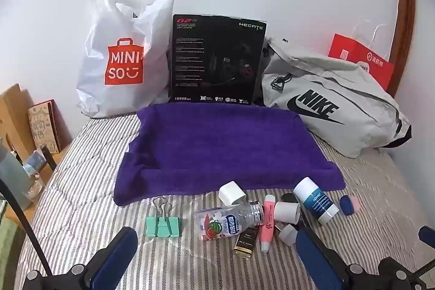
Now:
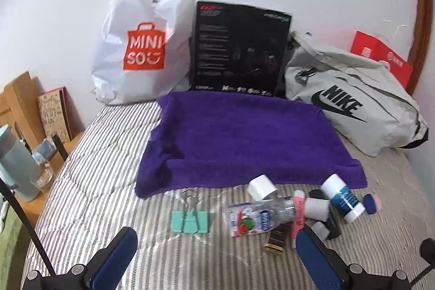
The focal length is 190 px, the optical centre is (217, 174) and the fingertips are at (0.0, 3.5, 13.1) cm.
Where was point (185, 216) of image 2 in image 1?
[158, 222]
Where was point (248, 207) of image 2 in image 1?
[218, 211]
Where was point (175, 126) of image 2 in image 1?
[153, 138]
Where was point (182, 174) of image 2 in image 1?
[157, 183]
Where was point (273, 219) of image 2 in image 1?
[240, 223]
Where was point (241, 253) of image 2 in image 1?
[210, 256]
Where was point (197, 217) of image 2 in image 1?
[168, 222]
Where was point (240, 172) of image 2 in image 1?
[213, 179]
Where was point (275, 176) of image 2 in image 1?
[247, 181]
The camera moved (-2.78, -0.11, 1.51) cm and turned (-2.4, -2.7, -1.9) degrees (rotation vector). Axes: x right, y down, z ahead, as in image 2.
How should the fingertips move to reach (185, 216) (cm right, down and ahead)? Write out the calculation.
In image 1: (158, 222)
Lens distortion: too large to triangulate
Depth ≈ 21.4 cm
Right of the camera ≈ -3.7 cm
Down from the camera ≈ 4.9 cm
Offset = (right, down, depth) - fingertips = (-3.7, 4.9, 21.4) - (0.0, 3.5, 13.1) = (-3.7, 1.4, 8.3) cm
If I closed now, would that point be between the fingertips? no
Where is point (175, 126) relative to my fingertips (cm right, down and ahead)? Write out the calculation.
In image 1: (153, 138)
Lens distortion: too large to triangulate
Depth ≈ 32.1 cm
Right of the camera ≈ -7.4 cm
Down from the camera ≈ -8.3 cm
Offset = (right, down, depth) - fingertips = (-7.4, -8.3, 32.1) - (0.0, 3.5, 13.1) = (-7.4, -11.8, 19.0) cm
If I closed now, would that point be between the fingertips? no
